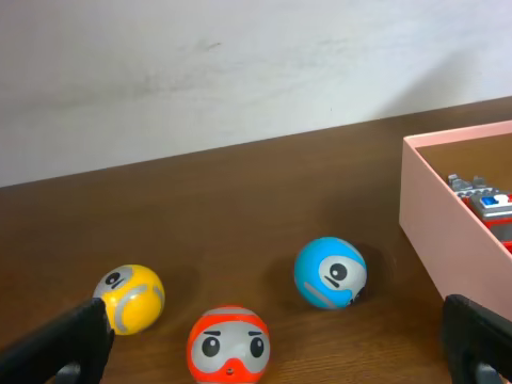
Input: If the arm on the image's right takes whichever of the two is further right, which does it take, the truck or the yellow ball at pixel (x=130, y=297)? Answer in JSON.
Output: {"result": "the truck"}
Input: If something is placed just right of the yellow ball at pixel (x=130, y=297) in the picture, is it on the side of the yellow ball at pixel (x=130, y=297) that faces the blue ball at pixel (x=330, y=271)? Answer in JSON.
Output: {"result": "yes"}
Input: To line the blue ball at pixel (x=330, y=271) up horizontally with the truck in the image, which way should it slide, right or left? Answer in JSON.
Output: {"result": "right"}
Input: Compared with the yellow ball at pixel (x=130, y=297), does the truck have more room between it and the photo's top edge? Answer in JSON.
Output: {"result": "no"}
